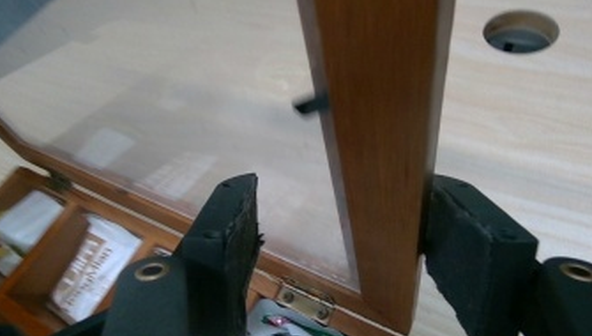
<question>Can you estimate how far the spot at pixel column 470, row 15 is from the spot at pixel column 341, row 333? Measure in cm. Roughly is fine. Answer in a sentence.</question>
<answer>A string stretched from the spot at pixel column 341, row 333 to the spot at pixel column 470, row 15 would measure 27 cm.</answer>
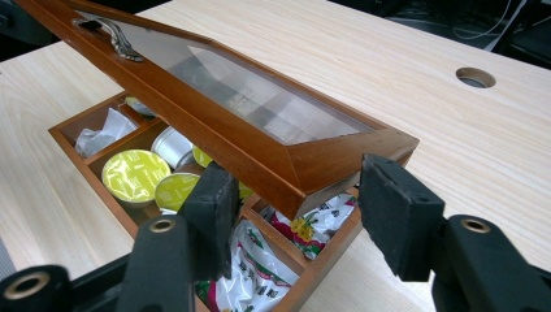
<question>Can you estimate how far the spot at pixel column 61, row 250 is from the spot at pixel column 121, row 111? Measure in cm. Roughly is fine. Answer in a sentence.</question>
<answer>A string stretched from the spot at pixel column 121, row 111 to the spot at pixel column 61, row 250 would measure 13 cm.</answer>
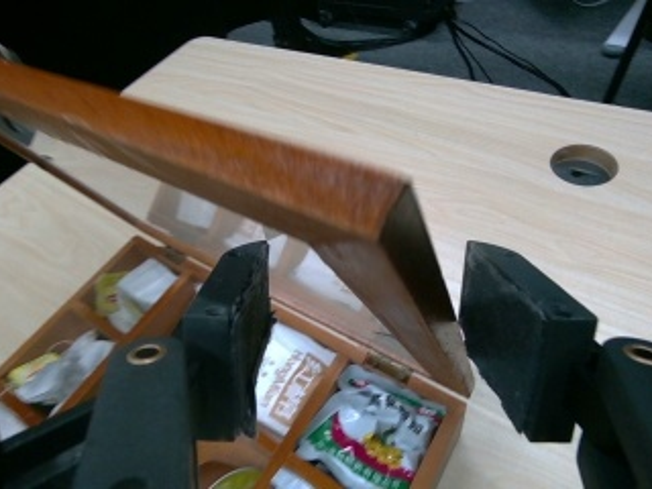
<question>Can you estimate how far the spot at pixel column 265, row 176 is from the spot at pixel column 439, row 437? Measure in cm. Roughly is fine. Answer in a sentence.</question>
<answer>A string stretched from the spot at pixel column 439, row 437 to the spot at pixel column 265, row 176 would measure 19 cm.</answer>
